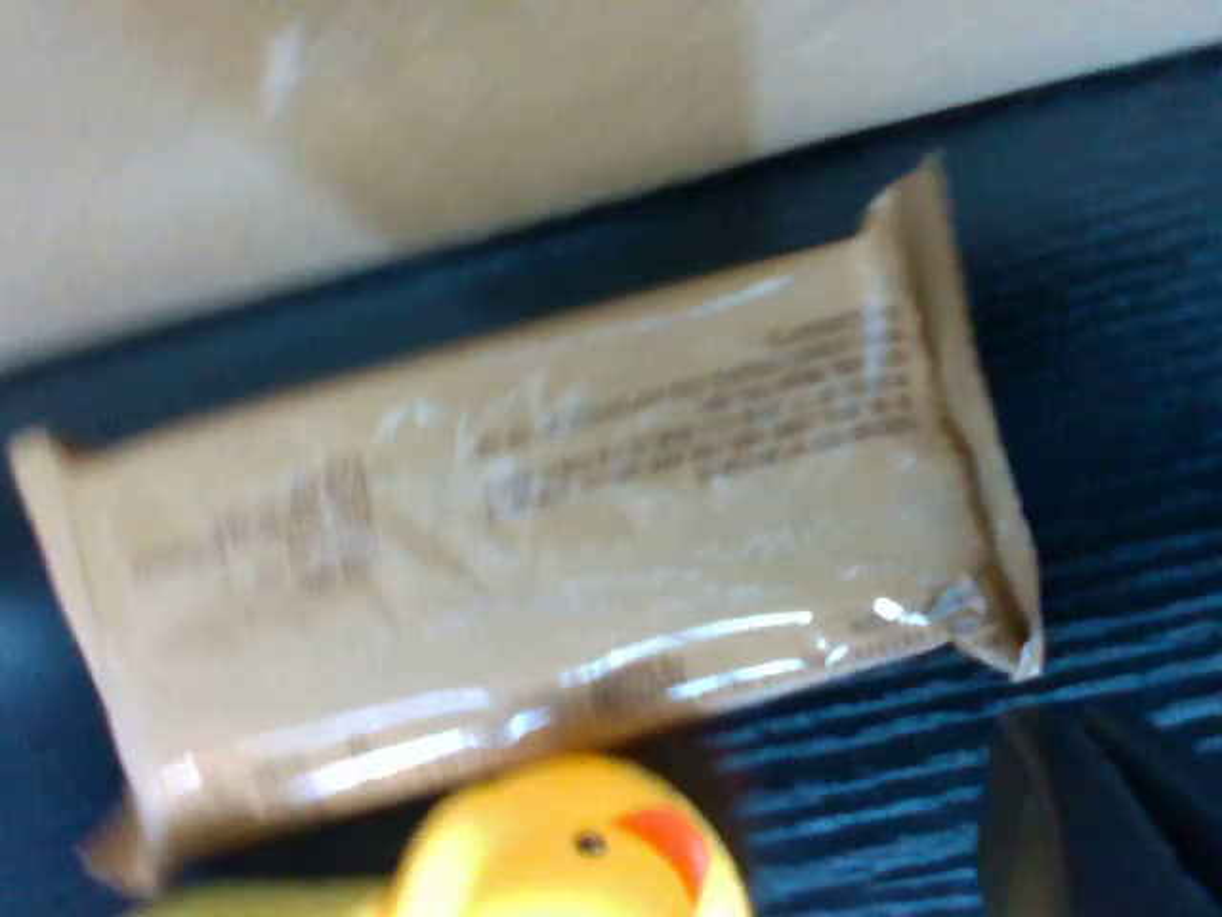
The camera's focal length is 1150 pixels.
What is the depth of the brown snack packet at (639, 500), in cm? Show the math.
True size ≈ 12.8 cm
Endpoints: (77, 639), (991, 414)
Size in the image = √((991 − 77)² + (639 − 414)²) = 941 px
Depth = focal length × true size ÷ size in the image = 1150 × 12.8 ÷ 941 = 15.6 cm
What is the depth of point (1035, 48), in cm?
14.9
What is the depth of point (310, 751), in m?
0.15
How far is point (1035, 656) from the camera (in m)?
0.15
